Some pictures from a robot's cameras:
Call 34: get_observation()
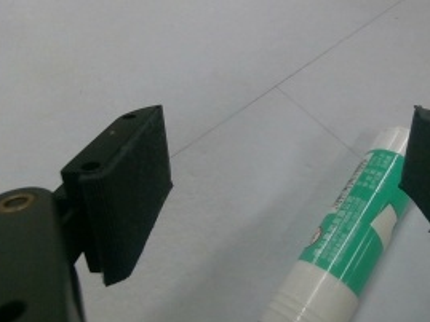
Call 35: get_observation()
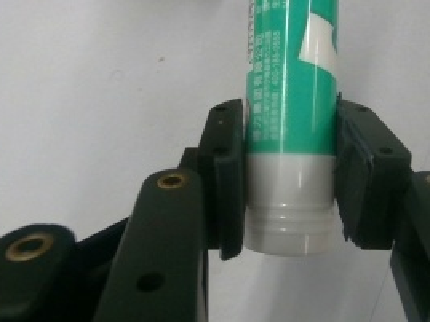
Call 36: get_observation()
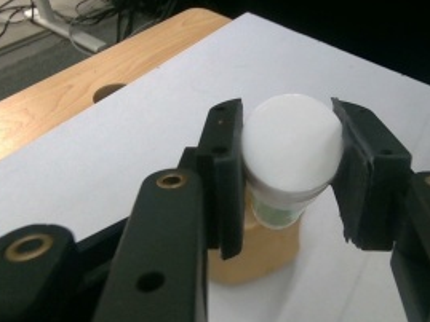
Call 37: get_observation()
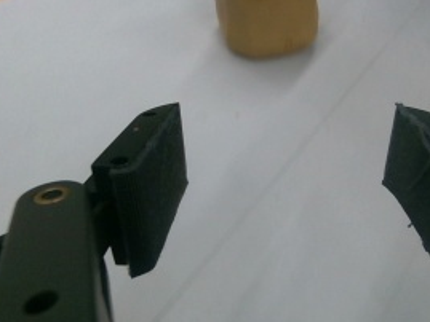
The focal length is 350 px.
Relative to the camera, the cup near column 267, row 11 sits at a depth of 9.4 inches.
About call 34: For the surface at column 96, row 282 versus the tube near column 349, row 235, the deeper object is the surface at column 96, row 282.
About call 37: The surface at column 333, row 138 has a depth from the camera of 9.1 inches.
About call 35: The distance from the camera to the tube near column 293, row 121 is 3.1 inches.
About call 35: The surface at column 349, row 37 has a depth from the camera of 6.7 inches.
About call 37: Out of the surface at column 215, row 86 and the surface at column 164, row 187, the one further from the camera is the surface at column 215, row 86.
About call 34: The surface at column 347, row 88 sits 6.9 inches from the camera.
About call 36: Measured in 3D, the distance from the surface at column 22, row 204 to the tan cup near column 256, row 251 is 7.6 inches.
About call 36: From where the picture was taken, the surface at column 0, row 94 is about 55.5 inches away.
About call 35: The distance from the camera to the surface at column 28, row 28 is 8.5 inches.
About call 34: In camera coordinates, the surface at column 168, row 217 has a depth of 6.0 inches.
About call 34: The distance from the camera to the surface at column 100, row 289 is 5.6 inches.
